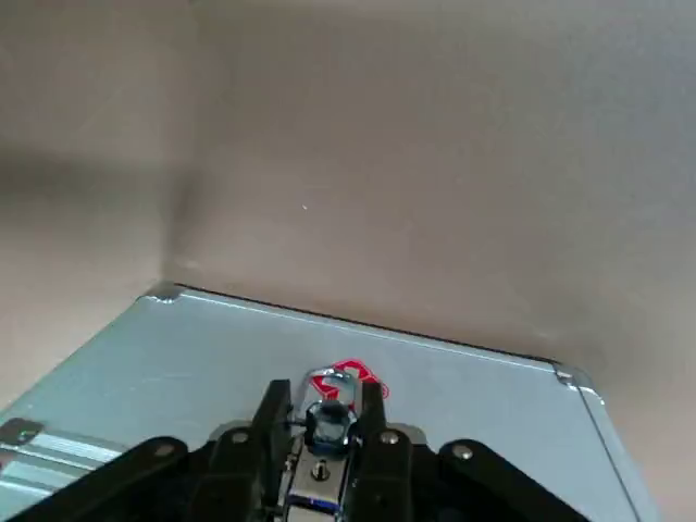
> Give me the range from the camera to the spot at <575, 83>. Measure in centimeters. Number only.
17.4
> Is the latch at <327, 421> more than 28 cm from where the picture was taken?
No.
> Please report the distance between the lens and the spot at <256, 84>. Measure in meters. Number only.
0.195
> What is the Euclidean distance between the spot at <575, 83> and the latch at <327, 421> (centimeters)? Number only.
16.6
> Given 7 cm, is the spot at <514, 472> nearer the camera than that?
No.
